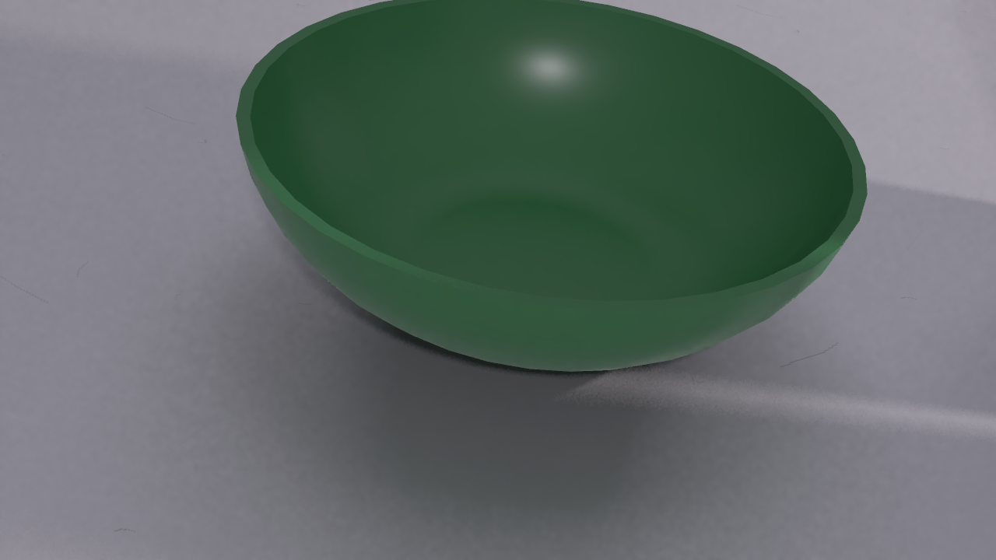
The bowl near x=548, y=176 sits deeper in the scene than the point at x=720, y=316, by 95 mm.
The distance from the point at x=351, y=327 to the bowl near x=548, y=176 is 77 mm.
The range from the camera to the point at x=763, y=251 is 388 mm.
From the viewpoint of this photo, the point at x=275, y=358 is 359 mm away.
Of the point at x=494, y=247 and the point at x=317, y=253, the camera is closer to the point at x=317, y=253.
